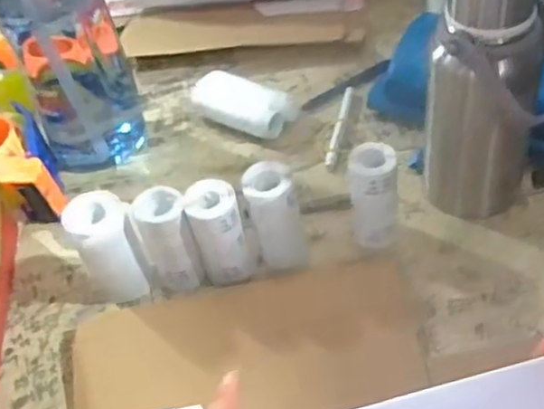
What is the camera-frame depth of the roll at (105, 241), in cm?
58.6
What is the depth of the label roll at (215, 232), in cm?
58.2
